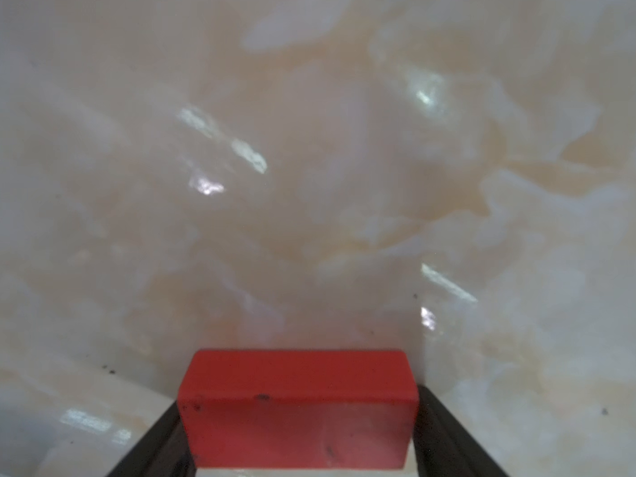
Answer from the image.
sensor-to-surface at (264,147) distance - 6.3 centimeters
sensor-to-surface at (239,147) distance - 6.3 centimeters
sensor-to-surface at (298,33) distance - 5.5 centimeters
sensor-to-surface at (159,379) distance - 9.3 centimeters
